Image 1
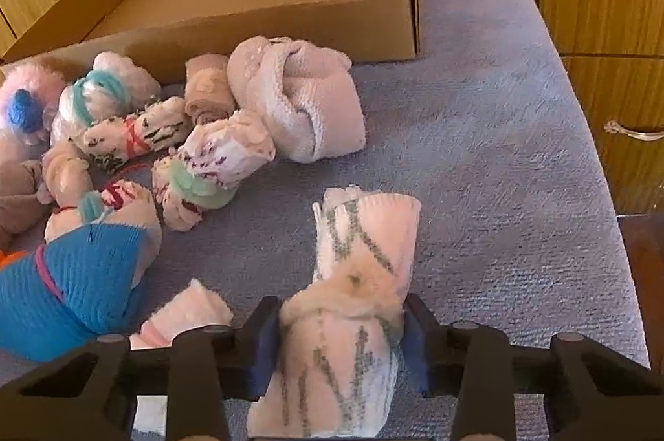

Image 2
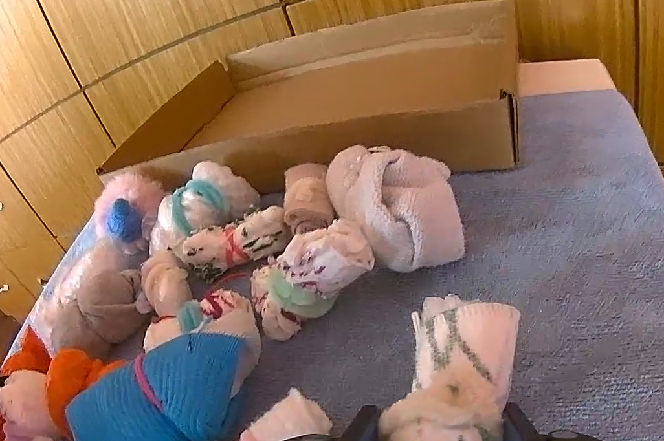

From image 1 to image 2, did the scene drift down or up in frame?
Down
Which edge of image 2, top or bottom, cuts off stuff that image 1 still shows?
Bottom
